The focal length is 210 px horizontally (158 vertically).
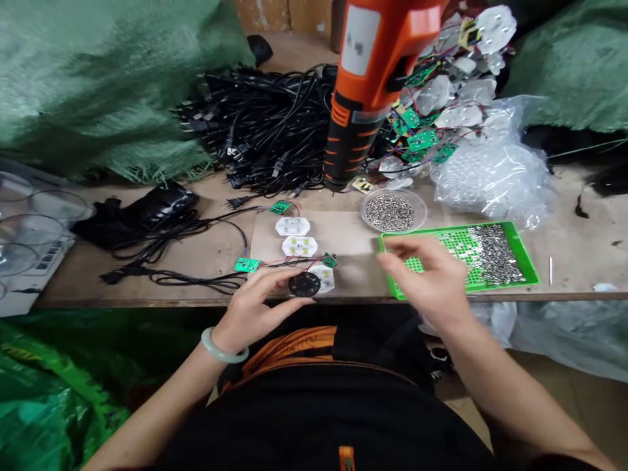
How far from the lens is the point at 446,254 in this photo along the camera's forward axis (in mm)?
203

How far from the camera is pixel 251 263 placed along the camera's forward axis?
14.81 inches

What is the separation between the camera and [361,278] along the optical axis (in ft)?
1.194

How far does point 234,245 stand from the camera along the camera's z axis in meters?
0.399

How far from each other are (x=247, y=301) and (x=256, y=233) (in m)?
0.184

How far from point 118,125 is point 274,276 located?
1.163 feet

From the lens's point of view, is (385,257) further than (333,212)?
No

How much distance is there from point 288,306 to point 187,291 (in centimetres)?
22.0

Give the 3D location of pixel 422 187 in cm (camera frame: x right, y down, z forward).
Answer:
(22.5, -13.1, 42.0)

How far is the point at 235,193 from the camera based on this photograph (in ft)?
1.412

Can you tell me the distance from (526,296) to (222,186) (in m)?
0.637

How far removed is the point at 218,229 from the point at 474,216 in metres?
0.507

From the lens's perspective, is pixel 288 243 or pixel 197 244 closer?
pixel 288 243

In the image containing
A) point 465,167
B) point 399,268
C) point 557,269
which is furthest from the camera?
point 557,269

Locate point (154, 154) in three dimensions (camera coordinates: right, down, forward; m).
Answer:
(-0.265, -0.179, 0.363)

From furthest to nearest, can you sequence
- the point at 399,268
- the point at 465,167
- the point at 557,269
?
the point at 557,269 > the point at 465,167 > the point at 399,268

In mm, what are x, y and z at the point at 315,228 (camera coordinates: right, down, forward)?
(4, -17, 403)

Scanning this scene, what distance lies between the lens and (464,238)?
1.232ft

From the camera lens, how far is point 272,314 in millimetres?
264

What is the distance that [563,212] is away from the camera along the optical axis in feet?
1.303

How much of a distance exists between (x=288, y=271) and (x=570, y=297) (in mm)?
521

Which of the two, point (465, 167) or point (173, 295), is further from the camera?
point (173, 295)

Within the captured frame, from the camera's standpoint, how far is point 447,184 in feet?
1.137
